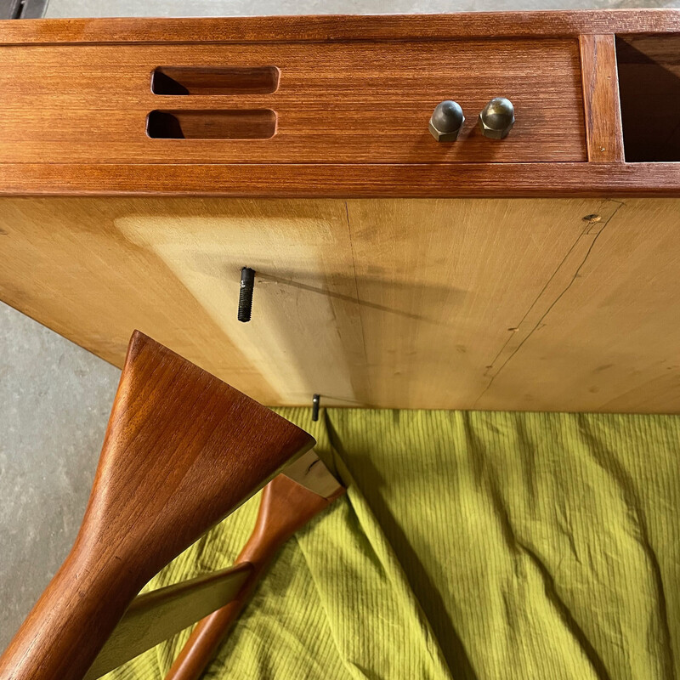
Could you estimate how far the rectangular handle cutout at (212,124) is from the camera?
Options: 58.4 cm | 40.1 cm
58.4 cm
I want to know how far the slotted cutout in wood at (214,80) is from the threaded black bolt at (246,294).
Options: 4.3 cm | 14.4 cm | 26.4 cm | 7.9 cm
14.4 cm
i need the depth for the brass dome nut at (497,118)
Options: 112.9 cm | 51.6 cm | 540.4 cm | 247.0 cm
51.6 cm
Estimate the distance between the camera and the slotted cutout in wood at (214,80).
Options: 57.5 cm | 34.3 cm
57.5 cm
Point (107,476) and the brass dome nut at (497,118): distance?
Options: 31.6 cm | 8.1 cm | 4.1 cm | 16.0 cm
31.6 cm
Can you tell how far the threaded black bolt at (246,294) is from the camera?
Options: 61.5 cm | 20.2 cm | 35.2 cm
61.5 cm
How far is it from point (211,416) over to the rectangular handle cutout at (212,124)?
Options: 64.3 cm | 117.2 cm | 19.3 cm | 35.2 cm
19.3 cm
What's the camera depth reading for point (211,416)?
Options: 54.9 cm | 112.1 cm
54.9 cm
